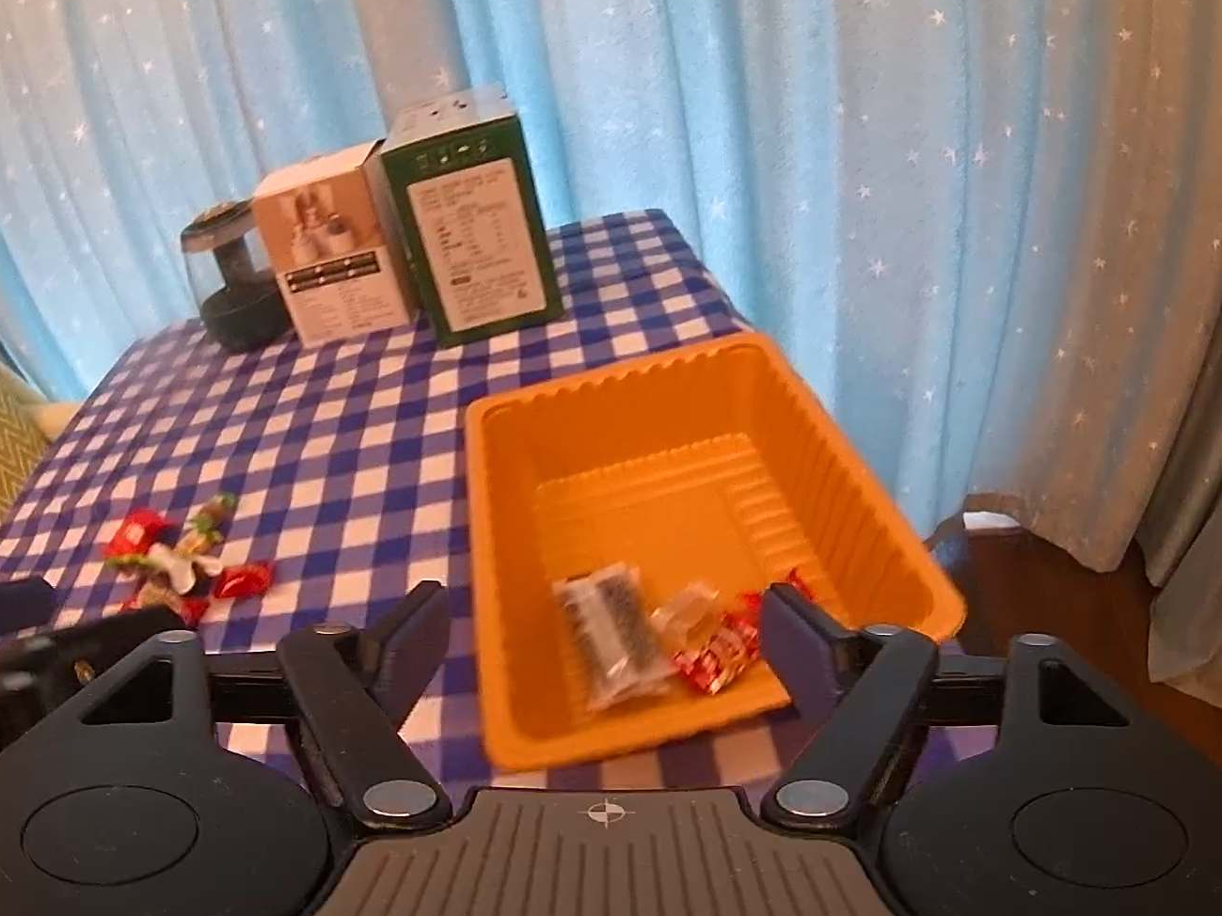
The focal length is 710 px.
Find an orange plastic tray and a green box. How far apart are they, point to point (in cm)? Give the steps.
Orange plastic tray: at (692, 461), depth ~ 48.7 cm
Green box: at (452, 155), depth ~ 56.7 cm
Gap in the image plane ~ 32.1 cm
Depth gap = 56.7 - 48.7 = 8.0 cm
Distance = sqrt(gap in the image plane**2 + depth gap**2) = sqrt(32.1**2 + 8.0**2) = 33.1 cm
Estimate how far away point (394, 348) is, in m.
0.699
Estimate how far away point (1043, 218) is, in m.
0.860
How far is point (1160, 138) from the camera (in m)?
0.708
